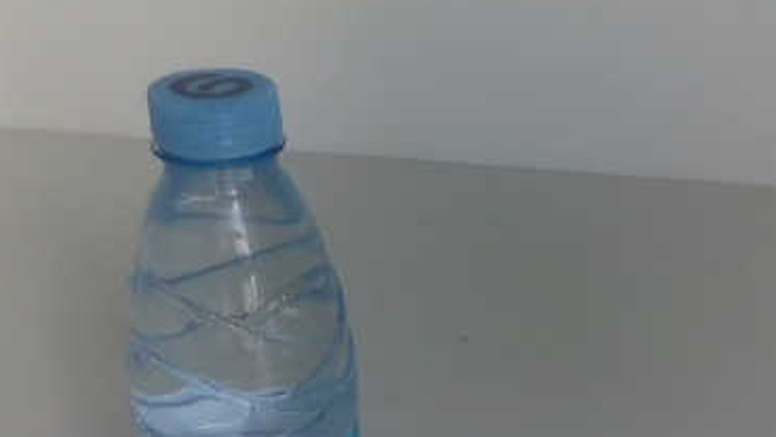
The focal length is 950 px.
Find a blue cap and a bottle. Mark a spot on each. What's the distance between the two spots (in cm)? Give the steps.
Blue cap: at (211, 106), depth ≈ 21.8 cm
Bottle: at (241, 349), depth ≈ 24.5 cm
Difference across the image ≈ 5.6 cm
Depth difference = 24.5 - 21.8 = 2.7 cm
Distance = sqrt(difference across the image^2 + depth difference^2) = sqrt(5.6^2 + 2.7^2) = 6.2 cm
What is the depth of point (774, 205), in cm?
62.7
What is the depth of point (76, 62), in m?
0.62
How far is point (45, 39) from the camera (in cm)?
61.7
